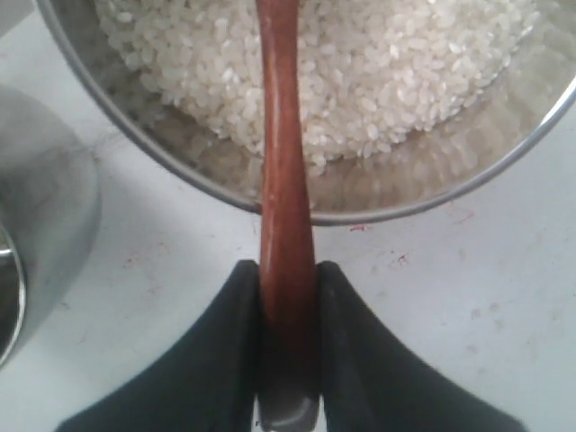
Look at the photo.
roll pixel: can't see any roll
the steel cup depth estimate (centimeters): 10.0
3D dist the surface at <542, 263> to the steel bowl at pixel <423, 184> (centimeters): 12.7
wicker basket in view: N
